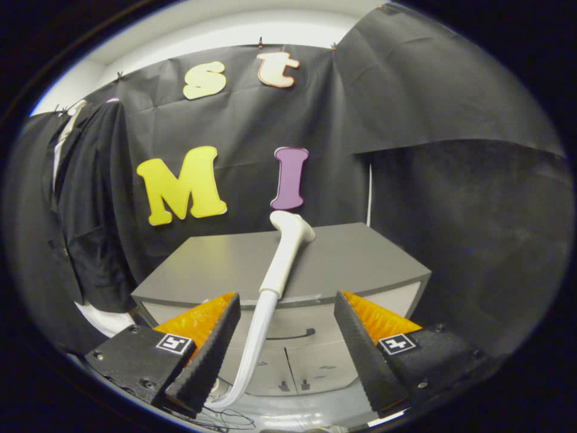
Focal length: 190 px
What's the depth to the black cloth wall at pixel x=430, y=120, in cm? 32.2 centimeters.
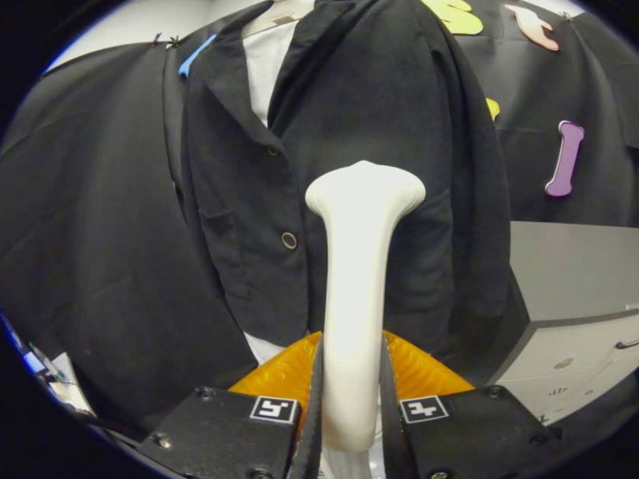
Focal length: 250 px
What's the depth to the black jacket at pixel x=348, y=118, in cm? 22.4 centimeters.
